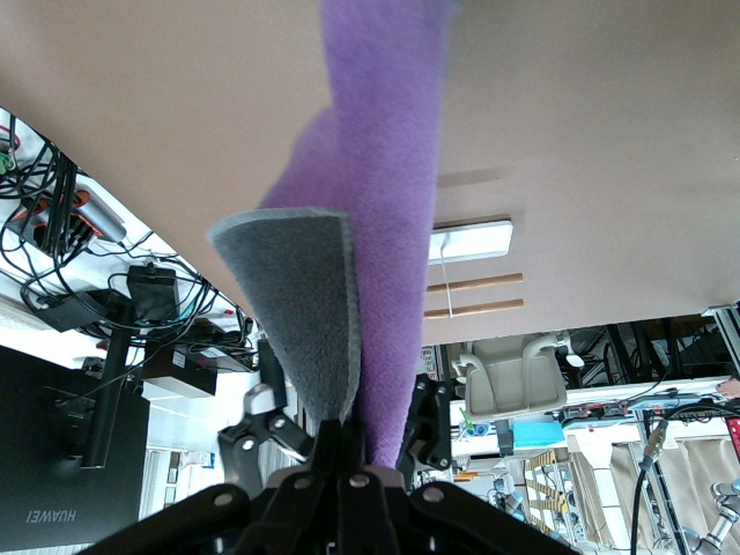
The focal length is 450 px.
### How much depth separates the surface at <308, 518> from the surface at <245, 268>, in millimeters? Answer in a sentence.
The surface at <245, 268> is more remote from the camera than the surface at <308, 518> by 73 millimetres.

### How much depth separates the surface at <717, 237> from the surface at <176, 295>, in millimeters? Answer in a sentence.
The surface at <176, 295> is more remote from the camera than the surface at <717, 237> by 141 millimetres.

### How much depth separates the surface at <338, 473> from the surface at <394, 364>, in millimeters? Answer in a sentence.
The surface at <394, 364> is more remote from the camera than the surface at <338, 473> by 38 millimetres.

### Estimate the camera's range to the surface at <416, 161>. I need it in millimeters. Answer in a sentence.
Relative to the camera, the surface at <416, 161> sits at a depth of 168 millimetres.

### How far are the surface at <308, 518> and the surface at <416, 161> from each other, in millimeters? Answer in a sentence.
The vector from the surface at <308, 518> to the surface at <416, 161> has a length of 124 millimetres.

